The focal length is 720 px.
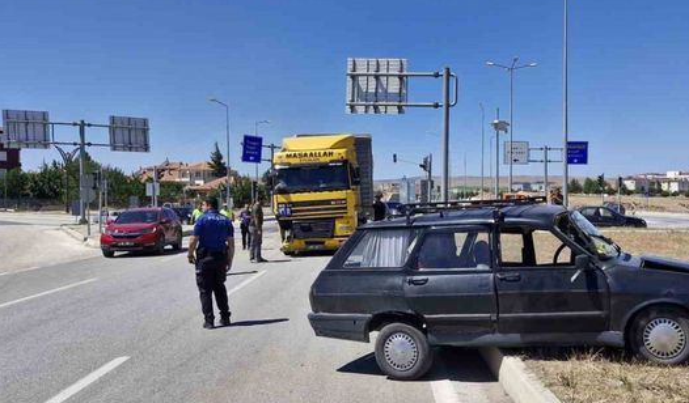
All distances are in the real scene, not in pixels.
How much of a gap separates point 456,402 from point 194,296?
7.96 meters

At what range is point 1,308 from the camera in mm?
12030

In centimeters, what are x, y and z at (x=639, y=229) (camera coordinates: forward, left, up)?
(2997, -1247, -119)

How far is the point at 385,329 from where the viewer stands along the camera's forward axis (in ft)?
21.9

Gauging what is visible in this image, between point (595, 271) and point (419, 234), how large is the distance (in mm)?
1621

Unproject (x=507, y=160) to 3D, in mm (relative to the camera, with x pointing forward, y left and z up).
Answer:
(57742, -13163, 3330)

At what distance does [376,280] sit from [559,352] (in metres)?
1.86

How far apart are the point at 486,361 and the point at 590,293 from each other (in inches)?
55.7

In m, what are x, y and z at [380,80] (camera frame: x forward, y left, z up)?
(26.73, -1.34, 4.49)

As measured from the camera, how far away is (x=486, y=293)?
21.1 feet

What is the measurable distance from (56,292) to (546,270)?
1072 cm

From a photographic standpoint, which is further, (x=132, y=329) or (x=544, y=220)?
(x=132, y=329)

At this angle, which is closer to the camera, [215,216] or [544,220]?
[544,220]

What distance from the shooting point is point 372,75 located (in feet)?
86.3

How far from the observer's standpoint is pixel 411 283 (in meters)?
6.63

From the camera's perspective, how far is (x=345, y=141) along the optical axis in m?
22.3

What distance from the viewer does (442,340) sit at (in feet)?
21.6

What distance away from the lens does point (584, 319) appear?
6242 mm

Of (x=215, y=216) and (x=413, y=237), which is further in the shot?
(x=215, y=216)

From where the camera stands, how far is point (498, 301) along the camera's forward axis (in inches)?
252

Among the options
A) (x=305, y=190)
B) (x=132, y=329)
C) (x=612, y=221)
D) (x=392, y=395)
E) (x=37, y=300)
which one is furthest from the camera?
(x=612, y=221)

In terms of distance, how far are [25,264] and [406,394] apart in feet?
70.1

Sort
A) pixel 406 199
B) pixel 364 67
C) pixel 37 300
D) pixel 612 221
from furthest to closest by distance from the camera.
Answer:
pixel 406 199 → pixel 612 221 → pixel 364 67 → pixel 37 300
